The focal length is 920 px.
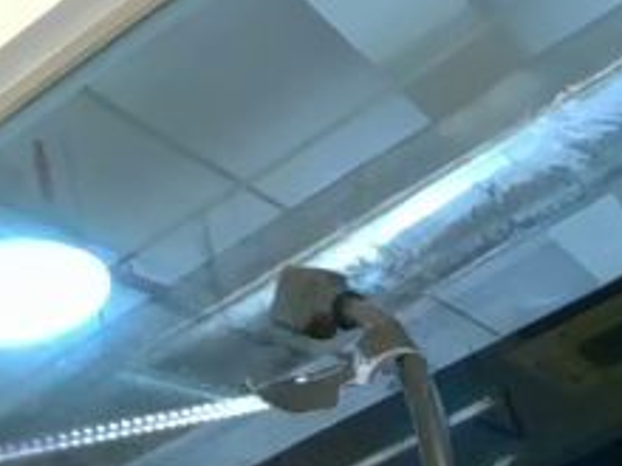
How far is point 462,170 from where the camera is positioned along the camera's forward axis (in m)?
0.776

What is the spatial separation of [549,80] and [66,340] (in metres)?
0.575

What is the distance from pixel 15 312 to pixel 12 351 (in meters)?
0.043

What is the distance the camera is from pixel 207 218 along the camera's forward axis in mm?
977

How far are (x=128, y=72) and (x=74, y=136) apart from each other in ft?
0.315

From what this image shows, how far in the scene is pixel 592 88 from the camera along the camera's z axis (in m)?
0.731

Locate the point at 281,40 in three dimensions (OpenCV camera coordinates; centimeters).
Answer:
(-2.4, -18.6, 93.0)

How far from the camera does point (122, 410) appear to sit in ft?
3.122

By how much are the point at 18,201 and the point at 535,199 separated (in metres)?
0.591

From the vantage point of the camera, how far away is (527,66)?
829 mm

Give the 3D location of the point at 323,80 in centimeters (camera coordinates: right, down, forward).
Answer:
(1.7, -14.9, 92.7)

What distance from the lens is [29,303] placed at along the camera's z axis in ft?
3.422

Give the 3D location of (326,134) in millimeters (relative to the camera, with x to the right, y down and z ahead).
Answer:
(19, -97, 936)

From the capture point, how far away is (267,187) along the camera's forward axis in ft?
3.145

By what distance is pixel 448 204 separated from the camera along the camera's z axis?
0.776m

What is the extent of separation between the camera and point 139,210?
1.008 meters

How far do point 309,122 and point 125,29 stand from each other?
0.653 ft
